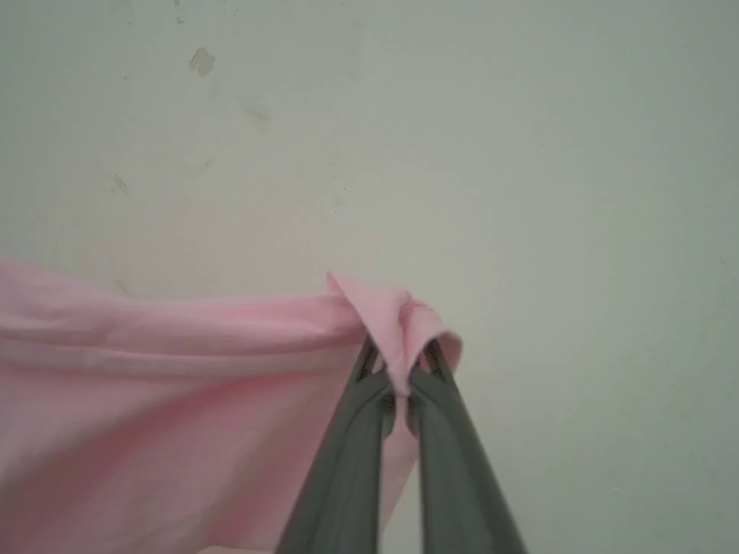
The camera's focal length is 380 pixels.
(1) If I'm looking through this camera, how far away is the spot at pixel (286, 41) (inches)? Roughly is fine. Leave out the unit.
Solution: 10
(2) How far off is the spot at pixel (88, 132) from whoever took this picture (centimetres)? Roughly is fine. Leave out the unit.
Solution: 29
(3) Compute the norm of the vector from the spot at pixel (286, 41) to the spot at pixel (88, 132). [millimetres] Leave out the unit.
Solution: 163
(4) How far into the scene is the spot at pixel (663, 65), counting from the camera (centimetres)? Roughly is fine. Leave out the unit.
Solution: 28
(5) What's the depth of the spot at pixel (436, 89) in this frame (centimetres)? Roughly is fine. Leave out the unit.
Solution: 25
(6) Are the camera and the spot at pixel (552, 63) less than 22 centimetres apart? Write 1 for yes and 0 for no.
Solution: 0
